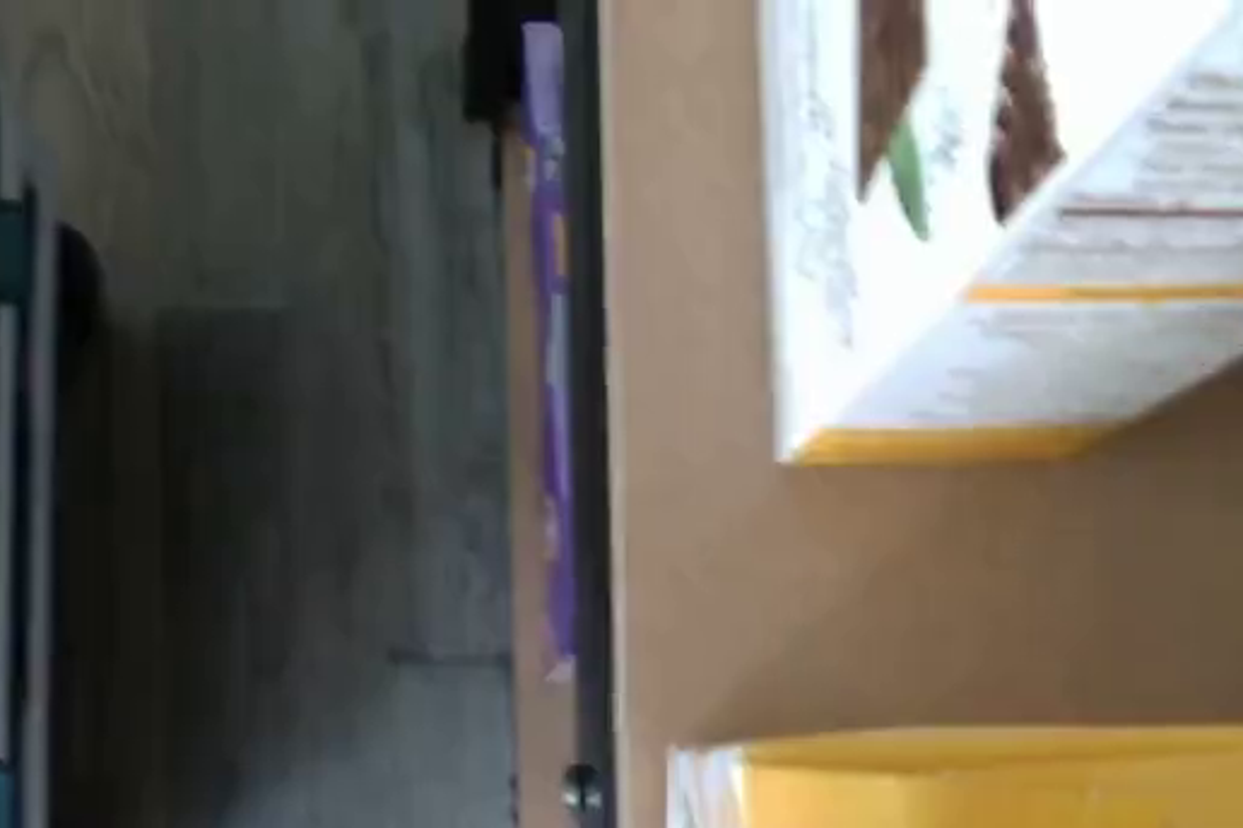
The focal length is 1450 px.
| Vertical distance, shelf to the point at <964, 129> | 10.9 centimeters |
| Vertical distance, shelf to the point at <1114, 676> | 0.0 centimeters |
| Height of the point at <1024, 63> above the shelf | 12.5 centimeters |
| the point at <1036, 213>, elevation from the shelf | 11.9 centimeters |
